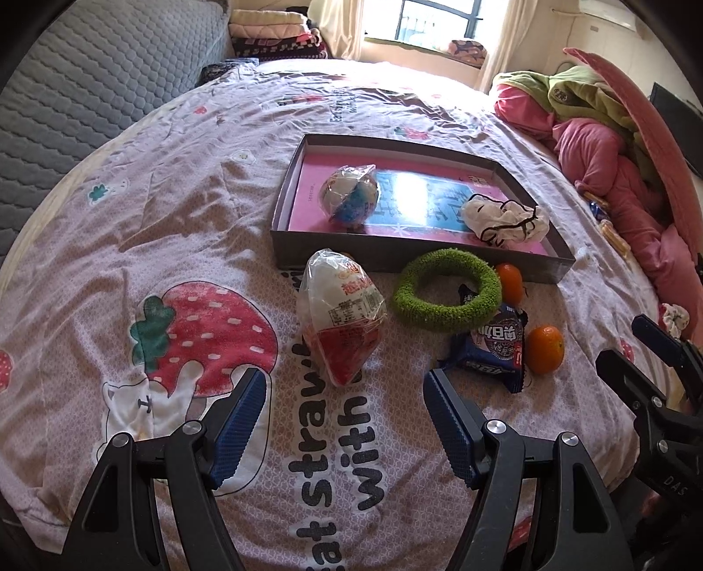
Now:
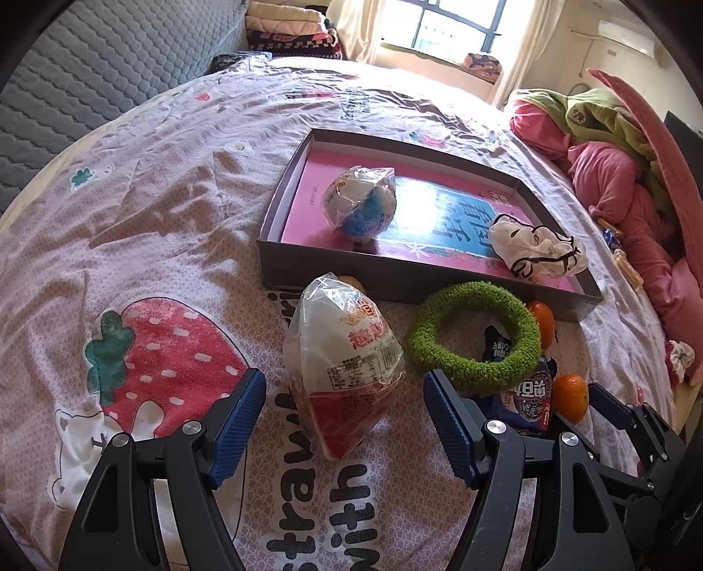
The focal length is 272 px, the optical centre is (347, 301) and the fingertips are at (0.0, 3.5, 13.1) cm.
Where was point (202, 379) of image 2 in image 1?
[234, 337]
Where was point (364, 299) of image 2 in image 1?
[352, 262]
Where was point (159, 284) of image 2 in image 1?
[192, 272]
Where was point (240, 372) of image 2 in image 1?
[263, 330]
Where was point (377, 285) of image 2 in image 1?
[367, 259]
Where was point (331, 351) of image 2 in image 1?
[330, 298]
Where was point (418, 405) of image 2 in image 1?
[406, 350]
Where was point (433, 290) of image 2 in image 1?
[411, 259]
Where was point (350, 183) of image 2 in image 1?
[339, 181]
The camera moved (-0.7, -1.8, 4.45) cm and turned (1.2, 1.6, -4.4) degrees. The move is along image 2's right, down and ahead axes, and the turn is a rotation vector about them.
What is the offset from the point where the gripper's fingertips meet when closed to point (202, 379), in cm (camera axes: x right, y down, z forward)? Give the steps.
Match in image 1: (234, 337)
Lens distortion: too large to triangulate
Estimated depth ≈ 11.9 cm
Right of the camera ≈ -7.3 cm
Down from the camera ≈ 3.9 cm
From the fingertips = (right, down, depth) − fingertips = (-7.3, 3.9, 11.9) − (0.0, 3.5, 13.1) = (-7.3, 0.4, -1.2) cm
If I closed now, would that point be between the fingertips? no
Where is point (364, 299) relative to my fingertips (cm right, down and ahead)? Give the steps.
Match in image 1: (352, 262)
Lens distortion: small
Corrected for the turn = (352, 262) rotated by (-1.2, -1.6, 4.4) degrees = (347, 268)
Shift in y = 268 − 299 = -31 px
Pixels from centre = 268 − 301 = -33 px
Depth = (focal length × move down − pixels from centre × move ahead) / shift = (272 × (-1.8) − (-33) × 4.45) / (-31) = (-489.6 − (-146.85)) / (-31) = -342.75 / (-31) = 11.1 cm
Right of the camera = (x − centre x) × depth / focal length = (364 − 347) × 11.1 / 272 = 0.7 cm
Down from the camera = (y − centre y) × depth / focal length = (299 − 301) × 11.1 / 272 = -0.1 cm
From the fingertips = (right, down, depth) − fingertips = (0.7, -0.1, 11.1) − (0.0, 3.5, 13.1) = (0.7, -3.6, -2.0) cm
If I closed now, would that point be between the fingertips? no
